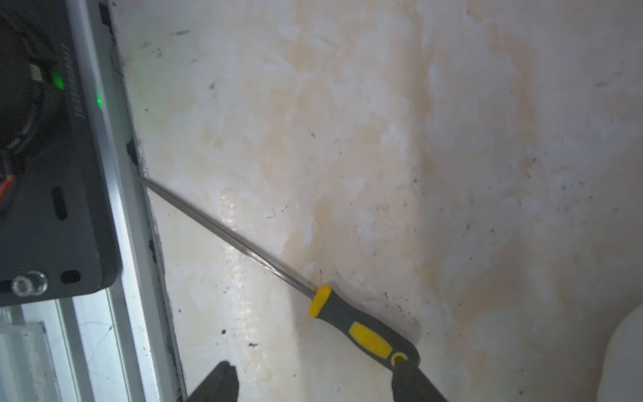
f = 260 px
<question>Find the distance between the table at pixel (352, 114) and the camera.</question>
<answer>134 mm.</answer>
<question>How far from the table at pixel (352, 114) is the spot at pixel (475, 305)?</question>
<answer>113 mm.</answer>
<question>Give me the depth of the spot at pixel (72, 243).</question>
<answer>123 mm.</answer>
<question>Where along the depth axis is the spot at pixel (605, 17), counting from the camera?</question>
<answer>130 mm.</answer>
